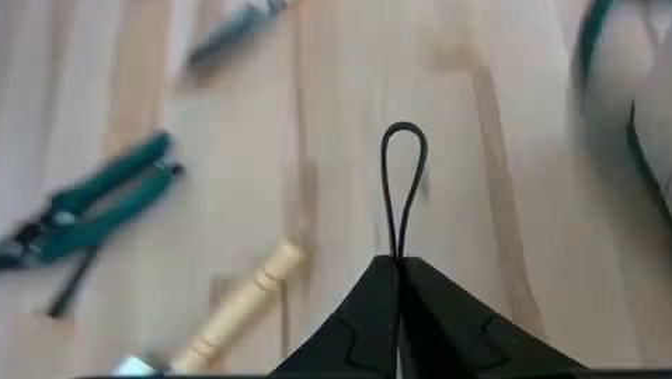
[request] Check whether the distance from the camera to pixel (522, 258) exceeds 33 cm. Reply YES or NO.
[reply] NO
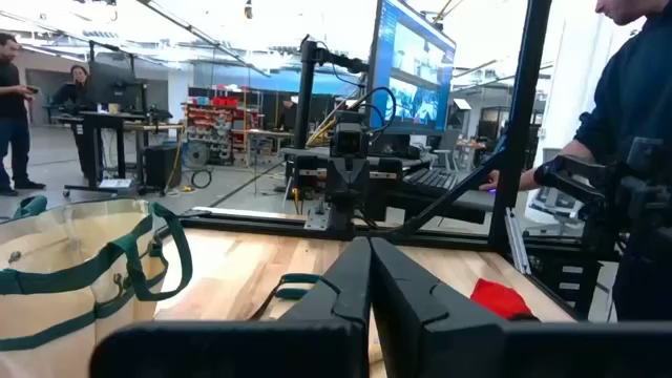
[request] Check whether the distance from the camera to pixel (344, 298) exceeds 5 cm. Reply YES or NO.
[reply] YES
